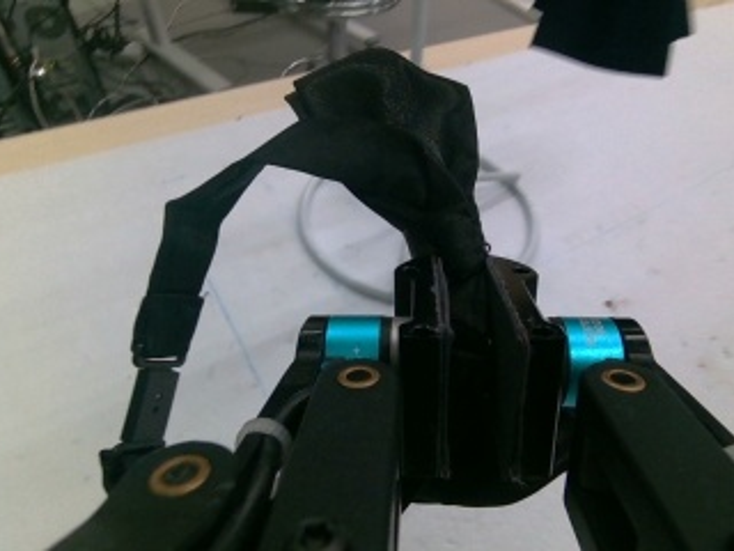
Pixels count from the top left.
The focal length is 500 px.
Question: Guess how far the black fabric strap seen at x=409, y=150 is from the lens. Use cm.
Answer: 8.6 cm

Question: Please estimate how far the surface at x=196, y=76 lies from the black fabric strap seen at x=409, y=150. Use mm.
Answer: 1634 mm

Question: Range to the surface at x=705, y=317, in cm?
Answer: 24.1 cm

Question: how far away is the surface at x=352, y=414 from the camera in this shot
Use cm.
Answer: 6.3 cm

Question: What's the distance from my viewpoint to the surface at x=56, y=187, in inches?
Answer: 11.9 in

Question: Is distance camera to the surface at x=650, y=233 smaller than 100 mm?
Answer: no

